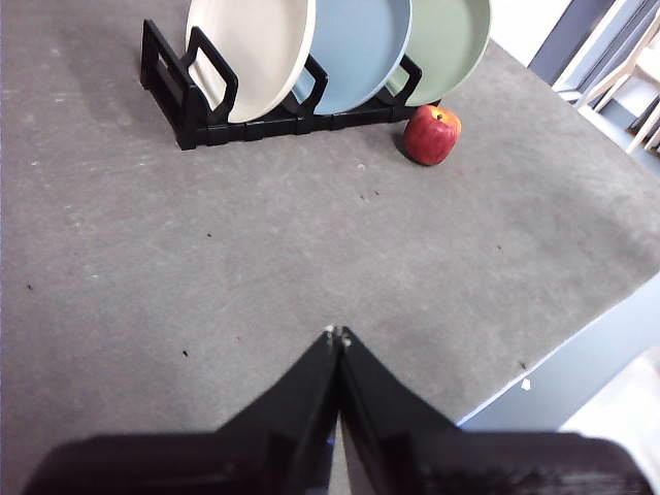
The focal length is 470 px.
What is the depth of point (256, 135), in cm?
54.6
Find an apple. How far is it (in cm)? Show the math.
Position in the image: (431, 133)
Opposite edges: (417, 161), (443, 109)
Size in the image = sqrt((443 - 417)**2 + (161 - 109)**2) = 58 px
True size ~ 7.4 cm
Distance from the camera = focal length * true size / size in the image = 470 * 7.4 / 58 = 60.0 cm
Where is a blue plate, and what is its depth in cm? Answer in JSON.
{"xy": [361, 35], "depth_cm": 57.7}
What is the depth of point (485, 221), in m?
0.60
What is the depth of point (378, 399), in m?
0.09
